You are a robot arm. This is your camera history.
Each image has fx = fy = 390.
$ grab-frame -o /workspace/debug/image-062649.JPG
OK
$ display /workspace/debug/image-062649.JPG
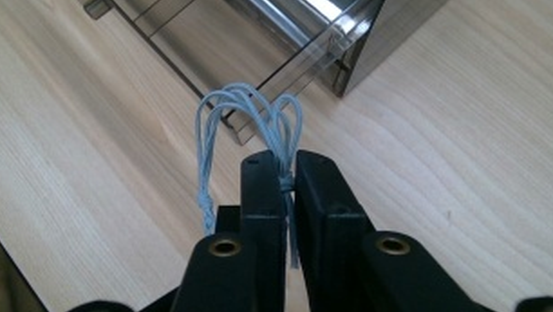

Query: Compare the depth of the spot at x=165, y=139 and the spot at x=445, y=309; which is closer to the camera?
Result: The spot at x=445, y=309.
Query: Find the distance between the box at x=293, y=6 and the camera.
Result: 0.287 meters.
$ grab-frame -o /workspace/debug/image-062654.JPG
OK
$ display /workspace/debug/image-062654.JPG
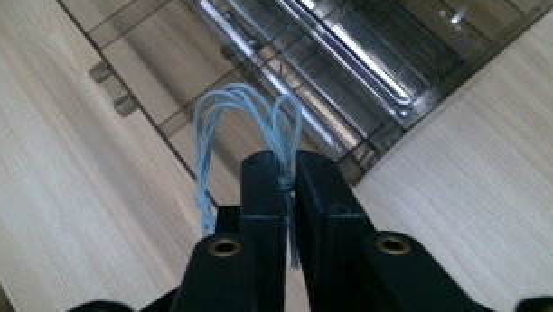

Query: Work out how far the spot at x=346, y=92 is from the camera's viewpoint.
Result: 0.299 meters.
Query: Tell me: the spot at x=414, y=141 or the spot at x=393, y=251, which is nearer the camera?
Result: The spot at x=393, y=251.
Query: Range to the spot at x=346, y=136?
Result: 0.287 meters.
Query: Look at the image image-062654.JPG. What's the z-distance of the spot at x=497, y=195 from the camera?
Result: 0.278 meters.
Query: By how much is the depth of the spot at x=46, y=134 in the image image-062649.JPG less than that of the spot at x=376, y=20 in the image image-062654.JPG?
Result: 0.060 meters.
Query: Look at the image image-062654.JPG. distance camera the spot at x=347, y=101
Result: 0.296 meters.
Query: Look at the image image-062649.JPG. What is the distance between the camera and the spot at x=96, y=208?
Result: 0.246 meters.
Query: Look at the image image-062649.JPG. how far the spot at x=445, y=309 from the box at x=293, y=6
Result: 0.266 meters.
